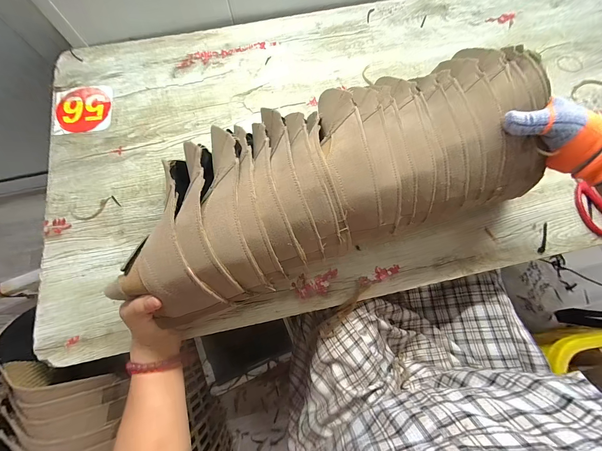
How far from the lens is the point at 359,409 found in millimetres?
359

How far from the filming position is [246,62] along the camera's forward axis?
52.7 centimetres

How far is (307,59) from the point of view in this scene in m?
0.526

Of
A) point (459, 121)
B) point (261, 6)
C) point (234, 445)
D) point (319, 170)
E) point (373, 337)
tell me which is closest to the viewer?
point (319, 170)

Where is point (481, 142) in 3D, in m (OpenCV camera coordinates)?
(0.204, -0.094, 0.292)

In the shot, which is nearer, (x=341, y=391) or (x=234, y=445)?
(x=341, y=391)

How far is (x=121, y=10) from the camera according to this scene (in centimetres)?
61.5

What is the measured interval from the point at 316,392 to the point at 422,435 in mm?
216

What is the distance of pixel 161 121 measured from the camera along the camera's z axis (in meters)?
0.482

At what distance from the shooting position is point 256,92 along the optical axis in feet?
1.649

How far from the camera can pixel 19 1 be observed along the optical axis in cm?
47.6

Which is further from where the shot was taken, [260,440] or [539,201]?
[260,440]

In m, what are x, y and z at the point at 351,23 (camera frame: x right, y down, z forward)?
(0.108, -0.437, 0.556)

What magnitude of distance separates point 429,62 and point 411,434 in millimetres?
618

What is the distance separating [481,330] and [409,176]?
1.079 feet

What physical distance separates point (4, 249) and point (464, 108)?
1643 mm

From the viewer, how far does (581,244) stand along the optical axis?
0.409m

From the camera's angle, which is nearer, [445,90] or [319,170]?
[319,170]

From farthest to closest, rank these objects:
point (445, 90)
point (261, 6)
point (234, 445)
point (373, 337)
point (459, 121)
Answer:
point (234, 445)
point (261, 6)
point (373, 337)
point (445, 90)
point (459, 121)

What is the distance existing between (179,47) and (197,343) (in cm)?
71.2

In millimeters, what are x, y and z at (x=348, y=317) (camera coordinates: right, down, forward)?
(72, 140, 392)

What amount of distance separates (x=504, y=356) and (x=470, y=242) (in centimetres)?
18.5

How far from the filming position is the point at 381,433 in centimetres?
23.2
